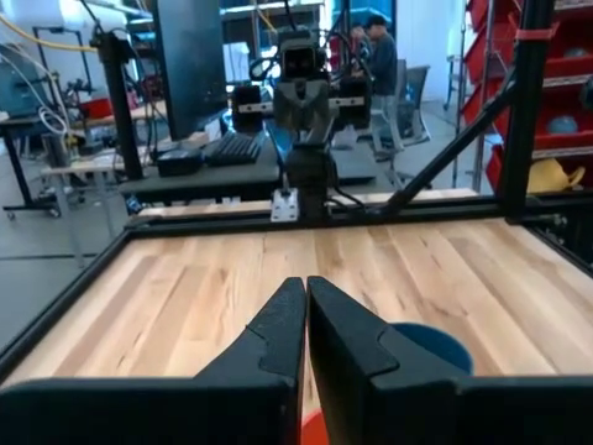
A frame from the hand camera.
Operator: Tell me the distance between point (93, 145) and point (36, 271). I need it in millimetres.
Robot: 1190 mm
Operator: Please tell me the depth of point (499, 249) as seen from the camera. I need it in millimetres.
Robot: 651 mm
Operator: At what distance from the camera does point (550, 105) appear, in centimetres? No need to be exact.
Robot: 222 cm
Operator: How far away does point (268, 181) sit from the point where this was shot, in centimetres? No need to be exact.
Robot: 107 cm
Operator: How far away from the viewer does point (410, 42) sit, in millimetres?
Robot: 4559 mm
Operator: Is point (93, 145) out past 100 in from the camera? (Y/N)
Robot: Y
